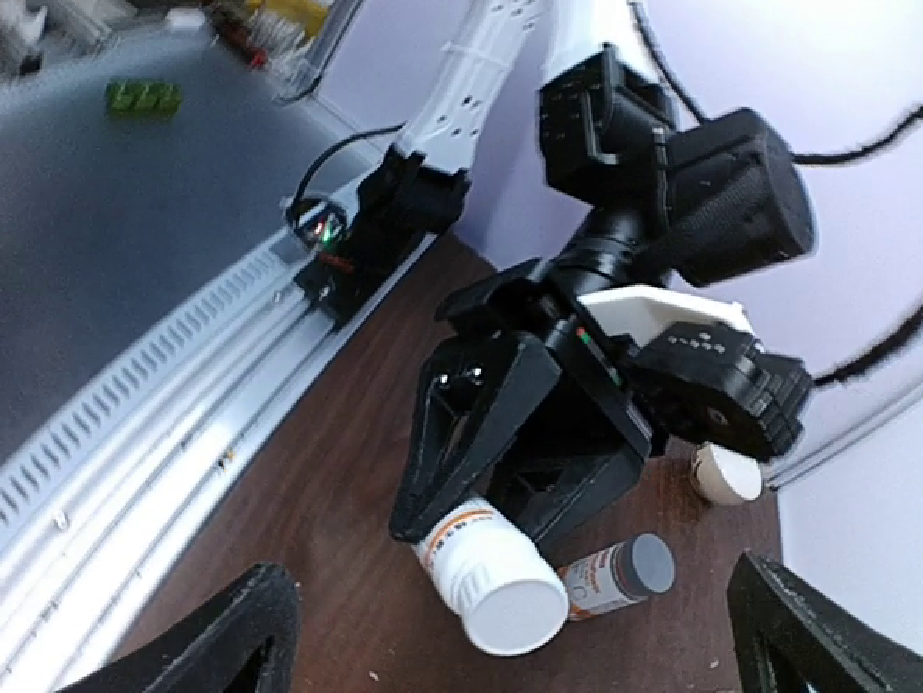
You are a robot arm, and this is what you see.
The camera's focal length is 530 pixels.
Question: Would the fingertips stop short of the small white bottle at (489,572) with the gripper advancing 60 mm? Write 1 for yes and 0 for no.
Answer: 0

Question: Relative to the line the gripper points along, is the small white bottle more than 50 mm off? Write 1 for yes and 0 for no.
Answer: 0

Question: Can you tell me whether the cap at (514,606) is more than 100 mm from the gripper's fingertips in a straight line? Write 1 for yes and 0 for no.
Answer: 0

